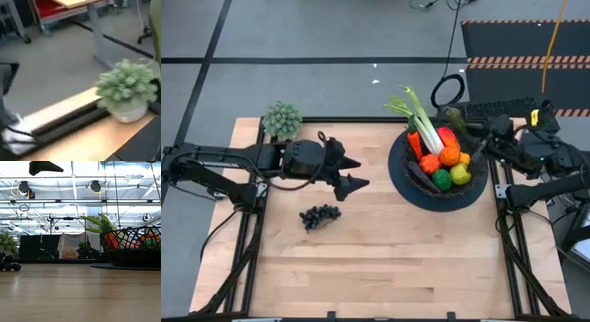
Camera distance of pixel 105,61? 3.11 meters
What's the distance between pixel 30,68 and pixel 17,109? 0.86 meters
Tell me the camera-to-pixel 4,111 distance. 0.37 meters
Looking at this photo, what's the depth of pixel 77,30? 4.38 meters
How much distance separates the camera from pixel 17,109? 2.82 meters
